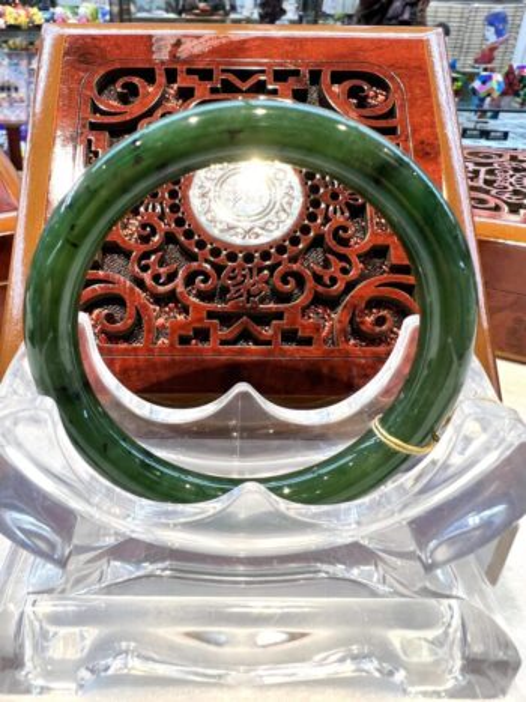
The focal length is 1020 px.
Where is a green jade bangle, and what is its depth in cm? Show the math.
Location: (224, 146)
Edge pixels: (26, 299), (472, 277)
Apparent span = √((472 - 26)² + (299 - 277)²) = 447 px
Real span ≈ 7.5 cm
Depth = focal length · real span / apparent span = 1020 · 7.5 / 447 = 17.1 cm
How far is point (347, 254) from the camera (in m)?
0.23
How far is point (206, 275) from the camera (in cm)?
22.5
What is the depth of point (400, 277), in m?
0.22
